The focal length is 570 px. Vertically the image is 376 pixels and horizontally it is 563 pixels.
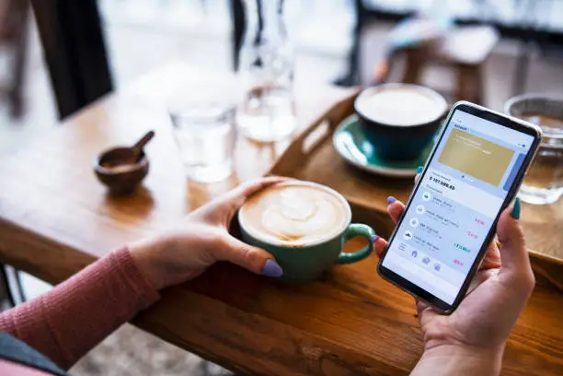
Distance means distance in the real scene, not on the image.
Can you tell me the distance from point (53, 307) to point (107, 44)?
50.3 inches

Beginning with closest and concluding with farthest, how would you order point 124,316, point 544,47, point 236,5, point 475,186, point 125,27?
point 475,186 → point 124,316 → point 236,5 → point 544,47 → point 125,27

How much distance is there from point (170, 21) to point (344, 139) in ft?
8.91

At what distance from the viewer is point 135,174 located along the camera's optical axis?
944 mm

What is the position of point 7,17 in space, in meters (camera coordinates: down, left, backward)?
(-0.70, 1.12, -2.32)

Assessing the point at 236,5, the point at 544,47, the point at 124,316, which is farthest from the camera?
the point at 544,47

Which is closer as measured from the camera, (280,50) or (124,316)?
(124,316)

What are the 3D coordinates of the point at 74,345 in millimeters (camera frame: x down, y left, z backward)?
(203, 267, -733)

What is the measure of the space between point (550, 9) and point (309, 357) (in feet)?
8.94

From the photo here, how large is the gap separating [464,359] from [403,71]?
65.6 inches

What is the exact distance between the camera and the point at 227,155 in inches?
39.4

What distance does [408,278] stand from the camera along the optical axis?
666 mm

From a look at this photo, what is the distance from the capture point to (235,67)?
7.23 feet

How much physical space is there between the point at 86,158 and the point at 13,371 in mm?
529

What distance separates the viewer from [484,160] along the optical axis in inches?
24.5

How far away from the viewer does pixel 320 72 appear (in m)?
2.83

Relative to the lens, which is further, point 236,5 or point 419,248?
point 236,5

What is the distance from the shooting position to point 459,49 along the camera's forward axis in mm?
2006

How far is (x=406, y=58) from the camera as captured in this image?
81.3 inches

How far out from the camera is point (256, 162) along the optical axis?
39.8 inches

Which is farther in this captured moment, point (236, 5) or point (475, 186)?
point (236, 5)

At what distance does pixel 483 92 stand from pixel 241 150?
1385 millimetres

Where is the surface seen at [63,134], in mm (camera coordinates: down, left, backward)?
(-108, 436, -1136)
